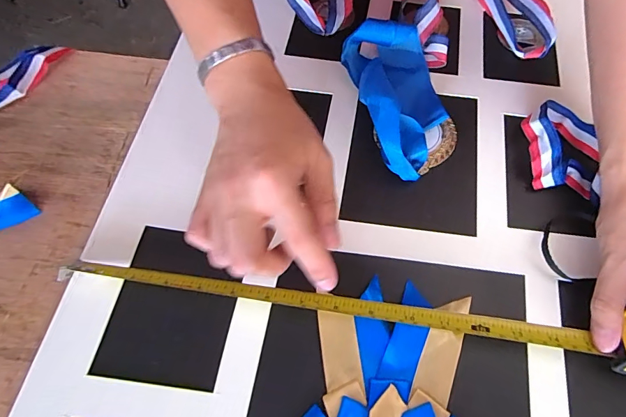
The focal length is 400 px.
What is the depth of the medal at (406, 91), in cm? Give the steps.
Endpoints: (367, 18), (430, 168)
Actual span: about 14.6 cm
Span in the image = sqrt((430 - 367)^2 + (168 - 18)^2) = 163 px
Depth = focal length * actual span / span in the image = 400 * 14.6 / 163 = 35.8 cm
